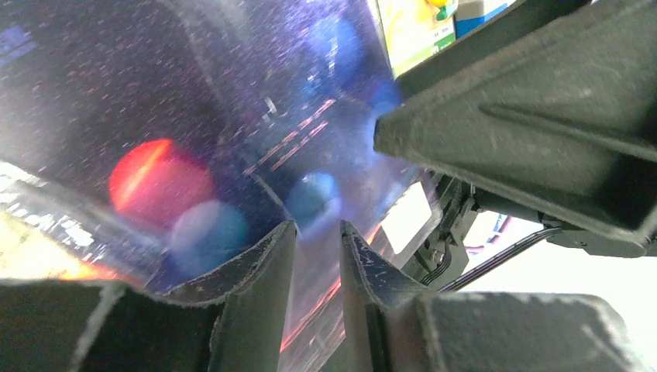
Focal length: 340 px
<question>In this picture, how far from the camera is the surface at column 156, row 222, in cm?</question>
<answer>11.7 cm.</answer>
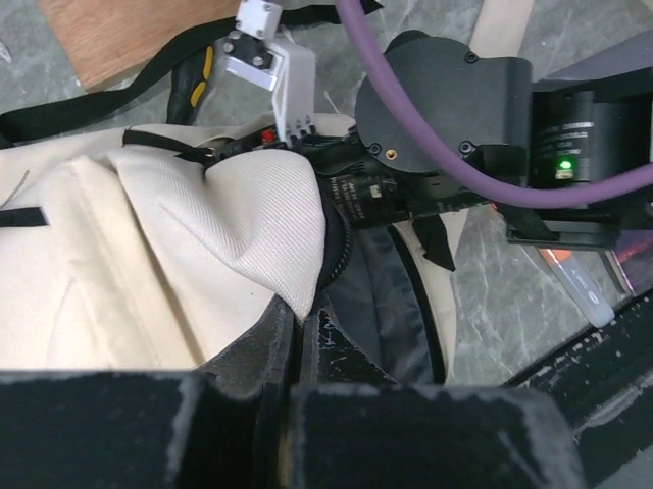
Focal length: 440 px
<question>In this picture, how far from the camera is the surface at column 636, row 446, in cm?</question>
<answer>40.6 cm.</answer>
